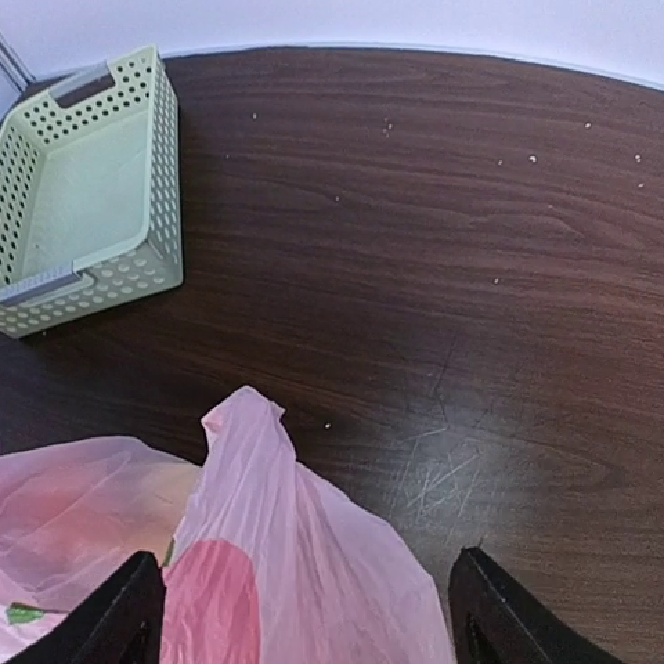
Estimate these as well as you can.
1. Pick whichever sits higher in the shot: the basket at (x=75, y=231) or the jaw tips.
the basket at (x=75, y=231)
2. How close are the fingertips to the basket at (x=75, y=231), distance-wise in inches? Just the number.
17.5
